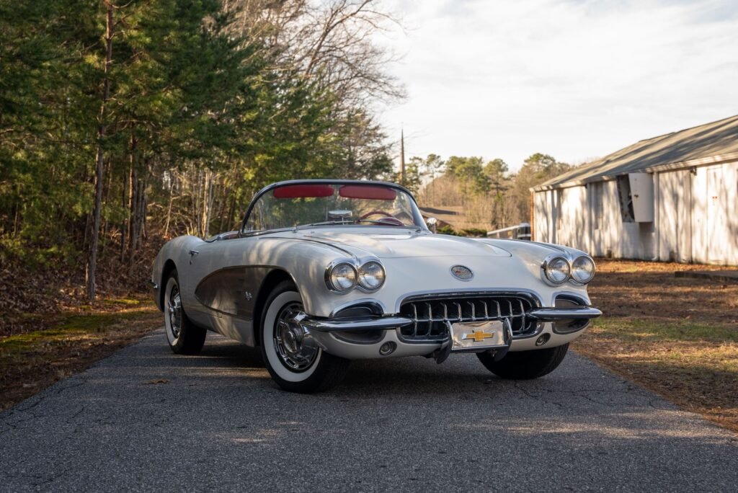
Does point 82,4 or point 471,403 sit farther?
point 82,4

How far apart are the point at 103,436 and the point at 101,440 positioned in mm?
92

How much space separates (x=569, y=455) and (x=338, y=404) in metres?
1.64

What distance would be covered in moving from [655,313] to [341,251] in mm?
7773

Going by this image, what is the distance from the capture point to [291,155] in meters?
27.4

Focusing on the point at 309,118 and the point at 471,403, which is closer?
the point at 471,403

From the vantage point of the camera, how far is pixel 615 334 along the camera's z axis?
30.0 feet

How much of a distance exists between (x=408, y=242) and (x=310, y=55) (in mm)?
30678

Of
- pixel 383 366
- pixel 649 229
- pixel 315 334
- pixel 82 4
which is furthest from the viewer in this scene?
pixel 649 229

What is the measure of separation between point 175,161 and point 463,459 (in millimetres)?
15958

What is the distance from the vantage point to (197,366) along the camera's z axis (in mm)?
6609

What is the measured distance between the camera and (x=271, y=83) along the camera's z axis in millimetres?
27297

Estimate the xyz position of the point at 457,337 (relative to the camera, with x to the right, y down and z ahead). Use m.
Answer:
(0.54, 0.56, 4.94)

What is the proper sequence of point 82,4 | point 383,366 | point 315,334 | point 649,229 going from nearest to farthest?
point 315,334
point 383,366
point 82,4
point 649,229

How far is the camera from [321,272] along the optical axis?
16.1 feet

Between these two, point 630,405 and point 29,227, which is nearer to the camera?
point 630,405

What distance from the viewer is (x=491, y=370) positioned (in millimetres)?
6230

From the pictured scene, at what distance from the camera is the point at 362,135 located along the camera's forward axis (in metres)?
50.0

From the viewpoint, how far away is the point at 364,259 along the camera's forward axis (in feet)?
16.2

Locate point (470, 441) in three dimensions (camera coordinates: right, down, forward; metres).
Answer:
(0.52, 1.00, 4.11)

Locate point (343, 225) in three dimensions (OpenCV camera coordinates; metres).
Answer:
(-0.21, -0.17, 6.52)

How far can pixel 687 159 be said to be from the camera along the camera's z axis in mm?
22406

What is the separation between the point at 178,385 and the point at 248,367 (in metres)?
0.90
